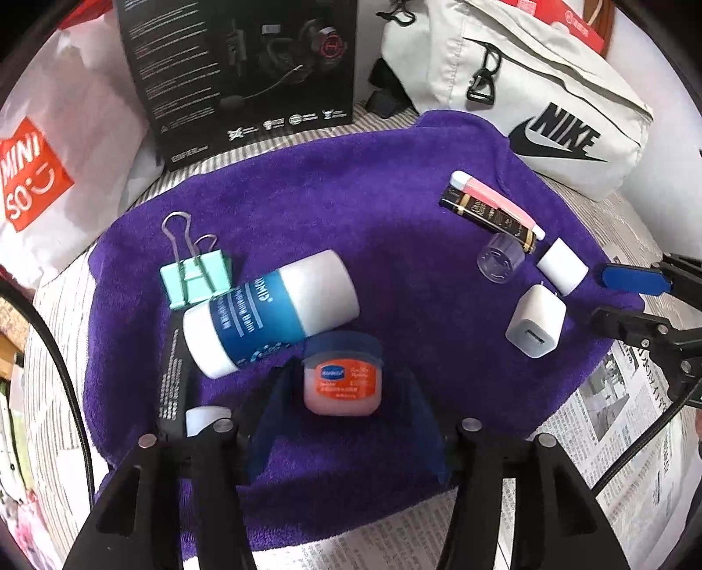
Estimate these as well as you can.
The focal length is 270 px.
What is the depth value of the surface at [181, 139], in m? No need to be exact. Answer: Depth: 0.19 m.
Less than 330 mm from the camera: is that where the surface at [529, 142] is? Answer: Yes.
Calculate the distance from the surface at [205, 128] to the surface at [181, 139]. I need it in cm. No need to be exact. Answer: About 3 cm.
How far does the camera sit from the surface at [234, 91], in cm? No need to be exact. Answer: Somewhere near 17 cm.
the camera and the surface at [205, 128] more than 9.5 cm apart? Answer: Yes.
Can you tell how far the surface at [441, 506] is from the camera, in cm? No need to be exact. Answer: The depth is 10 cm.
